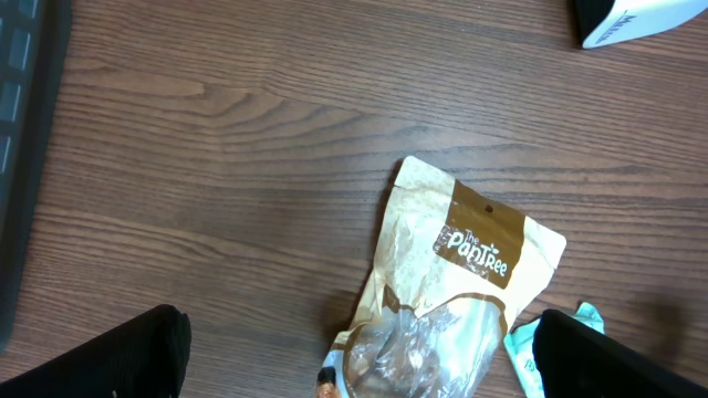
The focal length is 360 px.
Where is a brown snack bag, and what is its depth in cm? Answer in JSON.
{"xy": [468, 255], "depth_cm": 25.9}
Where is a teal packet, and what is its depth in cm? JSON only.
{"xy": [520, 338], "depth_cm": 29.4}
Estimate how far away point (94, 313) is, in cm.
29.7
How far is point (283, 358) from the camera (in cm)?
29.7
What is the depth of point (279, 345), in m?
0.296
